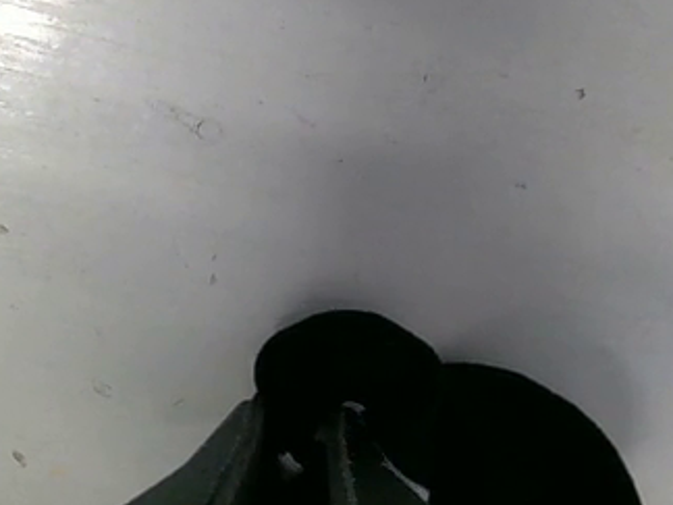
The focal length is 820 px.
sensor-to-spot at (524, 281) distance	5.8 in
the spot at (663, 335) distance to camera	6.3 in
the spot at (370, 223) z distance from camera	5.4 in
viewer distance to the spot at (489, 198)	5.4 in
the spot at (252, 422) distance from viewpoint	5.0 in
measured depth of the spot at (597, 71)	5.1 in
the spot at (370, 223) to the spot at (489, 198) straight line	0.8 in
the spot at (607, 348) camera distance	6.3 in
